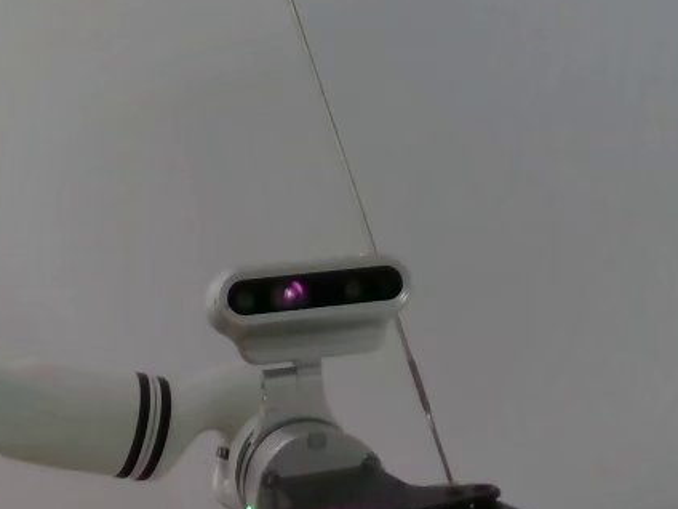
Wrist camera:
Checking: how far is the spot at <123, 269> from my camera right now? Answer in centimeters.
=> 79.4 cm
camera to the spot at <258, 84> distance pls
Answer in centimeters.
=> 79.8 cm
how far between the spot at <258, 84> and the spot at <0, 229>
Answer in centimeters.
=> 24.4 cm
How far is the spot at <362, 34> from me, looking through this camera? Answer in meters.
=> 0.805 m
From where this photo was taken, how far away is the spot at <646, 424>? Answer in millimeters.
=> 819 mm
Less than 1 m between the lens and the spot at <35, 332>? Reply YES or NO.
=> YES
